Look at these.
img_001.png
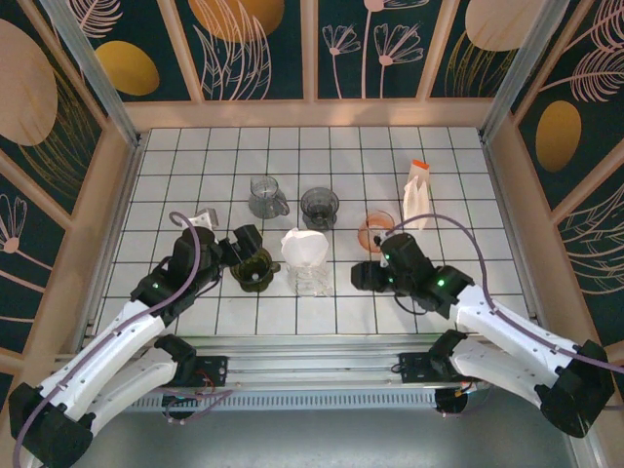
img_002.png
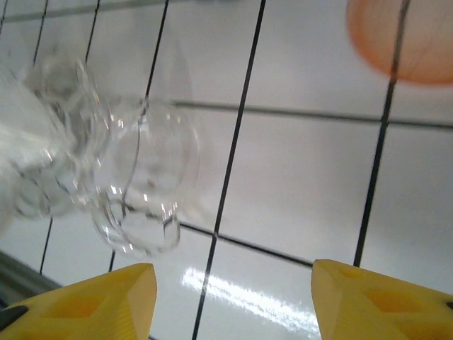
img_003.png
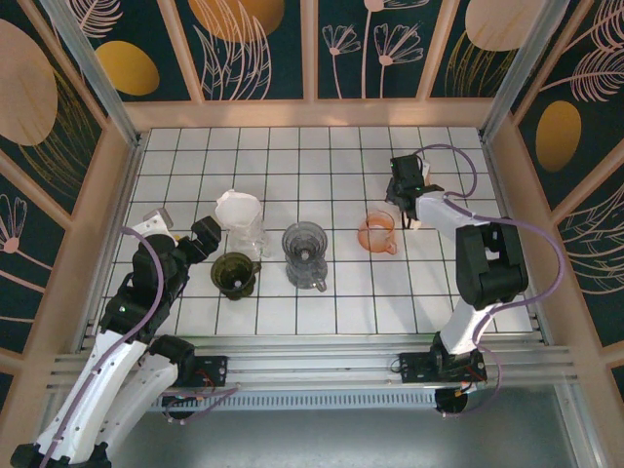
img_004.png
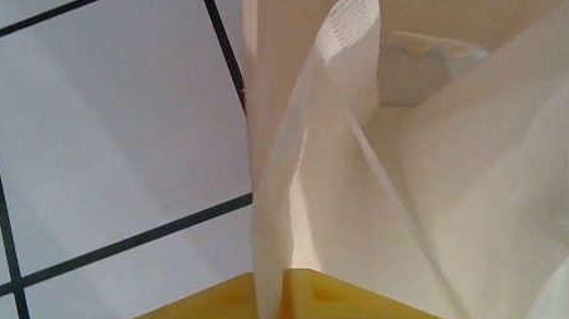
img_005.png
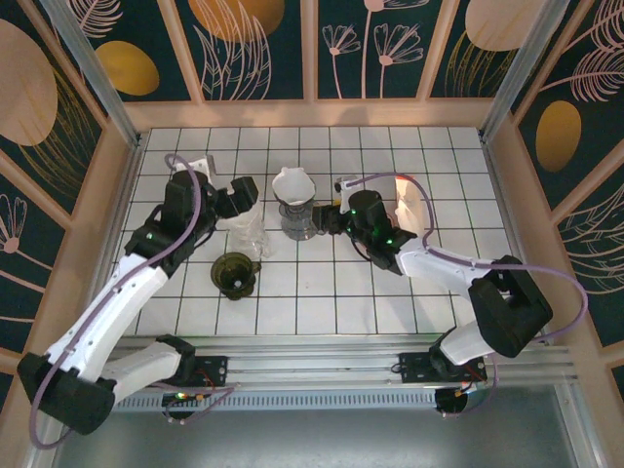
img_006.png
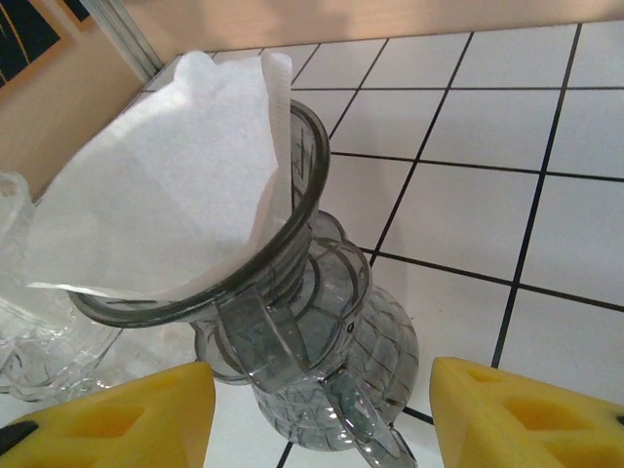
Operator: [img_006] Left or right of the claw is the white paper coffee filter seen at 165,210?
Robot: left
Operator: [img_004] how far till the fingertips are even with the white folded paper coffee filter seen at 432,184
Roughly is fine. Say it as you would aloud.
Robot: seven centimetres
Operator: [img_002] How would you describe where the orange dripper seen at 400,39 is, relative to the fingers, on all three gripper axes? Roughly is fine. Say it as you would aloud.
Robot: eleven centimetres to the right, seven centimetres up, twelve centimetres forward
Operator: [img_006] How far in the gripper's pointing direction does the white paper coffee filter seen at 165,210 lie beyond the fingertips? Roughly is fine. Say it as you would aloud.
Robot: eight centimetres
